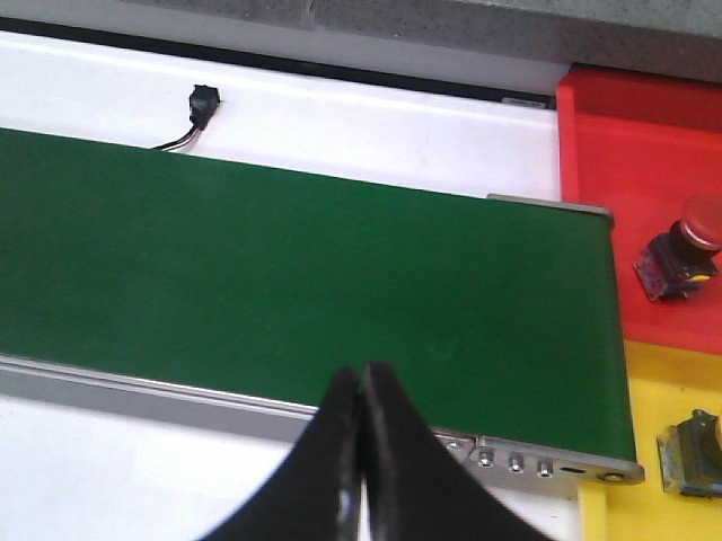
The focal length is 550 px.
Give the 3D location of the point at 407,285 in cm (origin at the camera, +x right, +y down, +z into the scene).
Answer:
(2.8, 1.6, 31.1)

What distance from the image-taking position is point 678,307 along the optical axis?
38.6cm

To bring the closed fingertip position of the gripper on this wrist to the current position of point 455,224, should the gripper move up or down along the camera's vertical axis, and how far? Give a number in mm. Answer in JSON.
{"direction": "up", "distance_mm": 51}

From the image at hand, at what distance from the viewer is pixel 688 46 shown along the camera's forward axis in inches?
16.40

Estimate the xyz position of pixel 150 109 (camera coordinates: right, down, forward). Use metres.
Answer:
(-0.177, -0.126, 0.478)

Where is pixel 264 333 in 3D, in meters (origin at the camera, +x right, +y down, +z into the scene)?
(-0.049, 0.040, 0.292)

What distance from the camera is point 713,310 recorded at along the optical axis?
0.387m

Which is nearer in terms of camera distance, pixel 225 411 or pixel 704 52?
pixel 225 411

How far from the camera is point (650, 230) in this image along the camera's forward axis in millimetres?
425

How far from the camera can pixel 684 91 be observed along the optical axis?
45.6 centimetres

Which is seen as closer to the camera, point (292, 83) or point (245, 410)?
point (245, 410)

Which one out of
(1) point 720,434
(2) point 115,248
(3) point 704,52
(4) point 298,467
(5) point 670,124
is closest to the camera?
(4) point 298,467

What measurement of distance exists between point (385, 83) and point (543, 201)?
223mm

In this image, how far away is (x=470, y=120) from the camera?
1.595 ft

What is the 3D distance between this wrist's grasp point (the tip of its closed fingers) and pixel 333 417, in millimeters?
29

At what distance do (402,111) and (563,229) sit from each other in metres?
0.209

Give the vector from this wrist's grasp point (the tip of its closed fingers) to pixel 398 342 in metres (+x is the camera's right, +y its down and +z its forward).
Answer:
(0.019, 0.013, 0.176)

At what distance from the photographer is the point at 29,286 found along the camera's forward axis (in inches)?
11.88

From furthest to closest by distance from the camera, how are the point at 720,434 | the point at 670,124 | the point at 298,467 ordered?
the point at 670,124, the point at 720,434, the point at 298,467

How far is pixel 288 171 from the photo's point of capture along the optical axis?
35.2 centimetres

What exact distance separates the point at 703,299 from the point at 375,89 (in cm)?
31.0

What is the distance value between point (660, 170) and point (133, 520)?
1.491ft

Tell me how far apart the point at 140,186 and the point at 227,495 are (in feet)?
0.619

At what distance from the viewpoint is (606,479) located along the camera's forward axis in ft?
0.898

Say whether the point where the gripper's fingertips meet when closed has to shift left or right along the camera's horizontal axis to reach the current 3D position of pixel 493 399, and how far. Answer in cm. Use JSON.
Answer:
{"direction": "right", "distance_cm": 6.5}

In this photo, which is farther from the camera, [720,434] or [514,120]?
[514,120]

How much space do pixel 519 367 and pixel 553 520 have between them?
9.7cm
